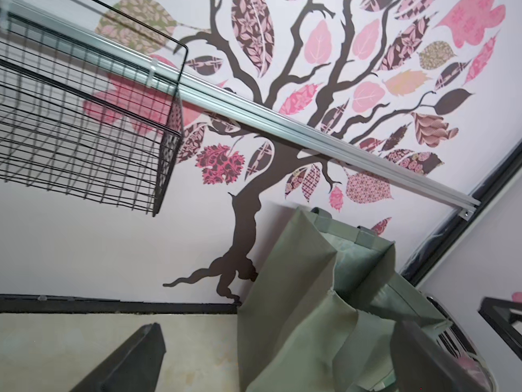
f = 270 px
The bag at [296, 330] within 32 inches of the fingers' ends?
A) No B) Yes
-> B) Yes
